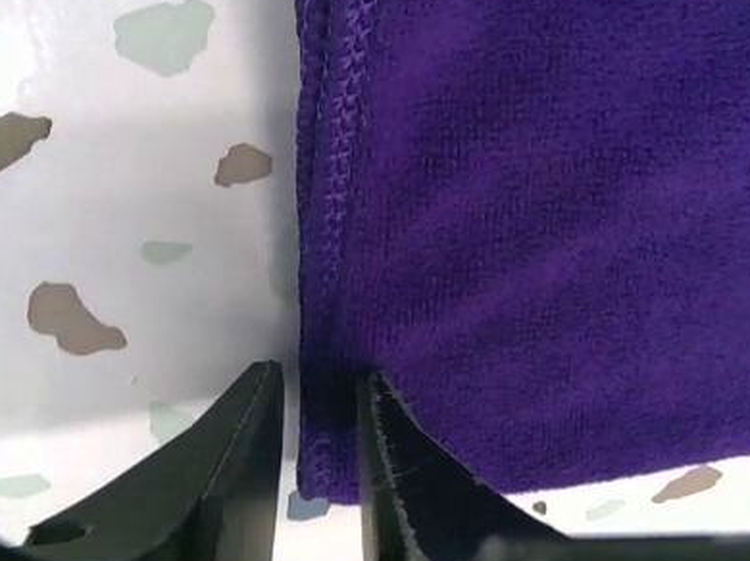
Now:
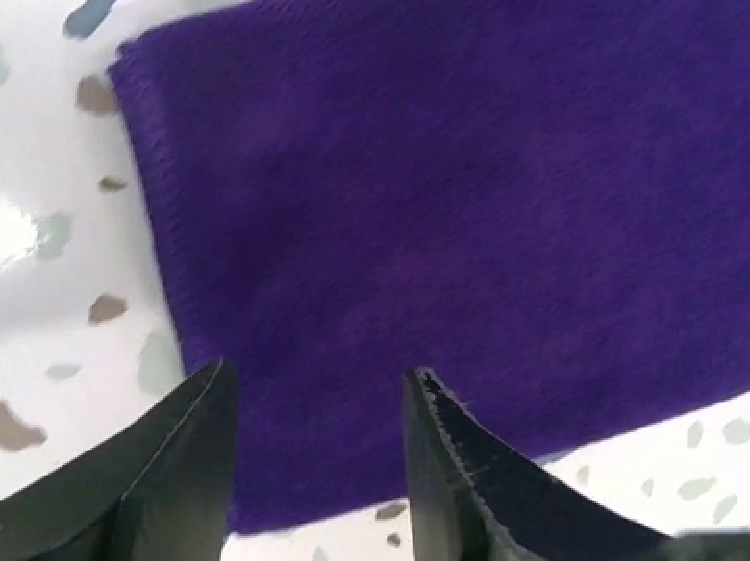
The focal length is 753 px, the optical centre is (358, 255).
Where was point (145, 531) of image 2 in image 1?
on the gripper
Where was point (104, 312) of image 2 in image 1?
[237, 171]
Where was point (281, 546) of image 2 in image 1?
hidden
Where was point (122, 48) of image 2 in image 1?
out of view
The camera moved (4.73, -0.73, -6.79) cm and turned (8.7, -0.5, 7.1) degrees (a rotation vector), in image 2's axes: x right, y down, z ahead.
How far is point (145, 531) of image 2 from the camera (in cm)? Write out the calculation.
Same point in image 1: it moves with the camera, so can't triangulate
Estimated depth ≈ 8.1 cm
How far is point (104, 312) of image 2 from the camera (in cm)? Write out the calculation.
Same point in image 1: (237, 171)
Lens distortion: small
Without the rotation = (237, 171) rotated by (-8.7, 0.5, -7.1) degrees = (242, 301)
Parallax in x = 242 - 104 = 138 px
Pixels from centre = 242 - 358 = -116 px
Depth = (focal length * move right - pixels from centre * move ahead) / parallax = (753 * 4.73 - (-116) * (-6.79)) / 138 = (3561.69 - 787.64) / 138 = 2774.05 / 138 = 20.1 cm
